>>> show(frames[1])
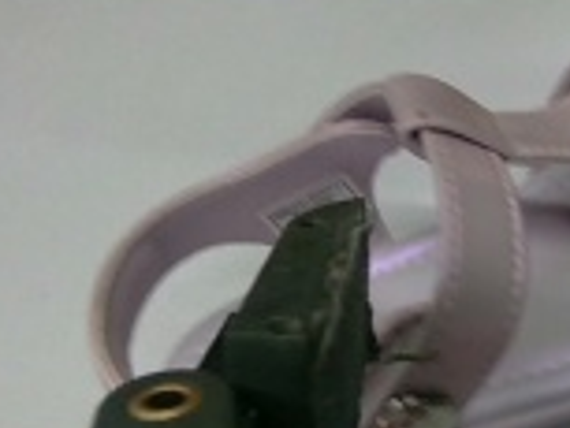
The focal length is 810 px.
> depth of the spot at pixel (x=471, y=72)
230 millimeters.
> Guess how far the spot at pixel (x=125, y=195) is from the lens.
250 millimeters.
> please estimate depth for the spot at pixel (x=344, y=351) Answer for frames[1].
80 millimeters.
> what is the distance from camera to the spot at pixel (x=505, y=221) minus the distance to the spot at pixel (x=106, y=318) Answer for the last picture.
-44 millimeters.
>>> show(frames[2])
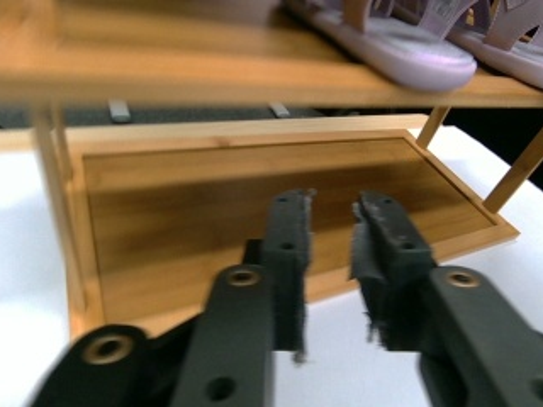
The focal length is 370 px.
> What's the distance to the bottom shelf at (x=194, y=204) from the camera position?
350 millimeters.
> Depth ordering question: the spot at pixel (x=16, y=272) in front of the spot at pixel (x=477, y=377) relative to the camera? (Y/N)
N.
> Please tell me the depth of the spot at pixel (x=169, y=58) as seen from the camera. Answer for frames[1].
286 millimeters.
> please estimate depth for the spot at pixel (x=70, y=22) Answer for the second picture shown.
143 millimeters.
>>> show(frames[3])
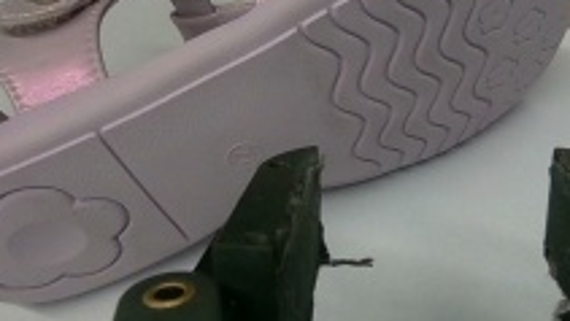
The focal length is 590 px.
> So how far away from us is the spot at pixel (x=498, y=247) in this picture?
154 millimeters.
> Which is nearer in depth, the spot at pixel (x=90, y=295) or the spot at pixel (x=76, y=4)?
The spot at pixel (x=76, y=4).
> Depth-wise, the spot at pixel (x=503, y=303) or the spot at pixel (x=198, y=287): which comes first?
The spot at pixel (x=198, y=287).
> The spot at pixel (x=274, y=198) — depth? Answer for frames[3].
85 millimeters.
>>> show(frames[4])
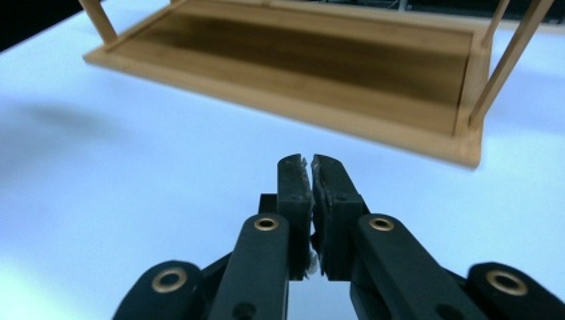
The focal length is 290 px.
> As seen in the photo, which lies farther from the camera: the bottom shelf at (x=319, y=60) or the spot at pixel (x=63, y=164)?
The bottom shelf at (x=319, y=60).
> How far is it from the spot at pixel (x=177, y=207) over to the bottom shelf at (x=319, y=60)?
220 millimeters.
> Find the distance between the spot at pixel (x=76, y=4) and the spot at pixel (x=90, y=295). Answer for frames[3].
78 millimeters.
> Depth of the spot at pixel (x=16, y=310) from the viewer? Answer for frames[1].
237 millimeters.
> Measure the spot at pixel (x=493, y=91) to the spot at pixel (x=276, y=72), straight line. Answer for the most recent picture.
201 millimeters.
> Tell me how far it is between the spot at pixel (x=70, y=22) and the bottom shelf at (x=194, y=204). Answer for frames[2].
218 millimeters.
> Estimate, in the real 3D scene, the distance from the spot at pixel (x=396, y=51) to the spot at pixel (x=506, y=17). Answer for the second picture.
123 millimeters.
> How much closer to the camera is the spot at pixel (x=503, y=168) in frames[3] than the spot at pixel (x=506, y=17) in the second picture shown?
51 millimeters.
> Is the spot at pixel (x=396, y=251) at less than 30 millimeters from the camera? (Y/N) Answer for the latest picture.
N.
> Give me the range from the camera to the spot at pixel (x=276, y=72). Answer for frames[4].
321 millimeters.
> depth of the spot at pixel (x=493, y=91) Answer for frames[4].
208 millimeters.
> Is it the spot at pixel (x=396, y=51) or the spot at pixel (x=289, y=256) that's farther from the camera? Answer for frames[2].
The spot at pixel (x=396, y=51).
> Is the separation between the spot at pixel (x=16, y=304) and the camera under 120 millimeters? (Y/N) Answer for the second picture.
N.
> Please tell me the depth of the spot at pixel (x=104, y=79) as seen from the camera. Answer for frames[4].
354 millimeters.
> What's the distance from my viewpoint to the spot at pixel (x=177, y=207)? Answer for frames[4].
224 millimeters.
